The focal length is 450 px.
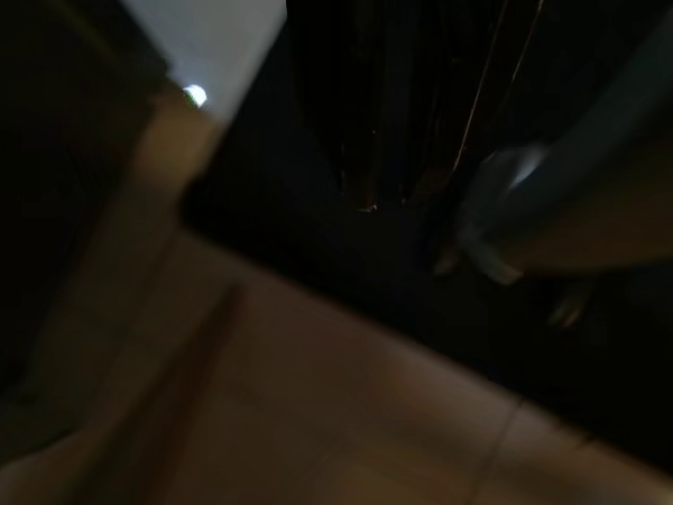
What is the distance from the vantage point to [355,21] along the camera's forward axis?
67 millimetres

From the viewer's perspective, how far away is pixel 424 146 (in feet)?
0.267

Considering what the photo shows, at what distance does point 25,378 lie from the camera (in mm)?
668

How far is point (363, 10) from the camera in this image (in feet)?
0.215

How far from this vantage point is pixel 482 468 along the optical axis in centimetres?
60.3

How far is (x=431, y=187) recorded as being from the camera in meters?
0.092

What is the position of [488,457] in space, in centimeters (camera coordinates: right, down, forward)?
(21.2, 28.6, 60.6)

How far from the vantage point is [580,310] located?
601 millimetres

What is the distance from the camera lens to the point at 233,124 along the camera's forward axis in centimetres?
60.8

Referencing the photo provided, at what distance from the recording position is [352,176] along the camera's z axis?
8.6cm
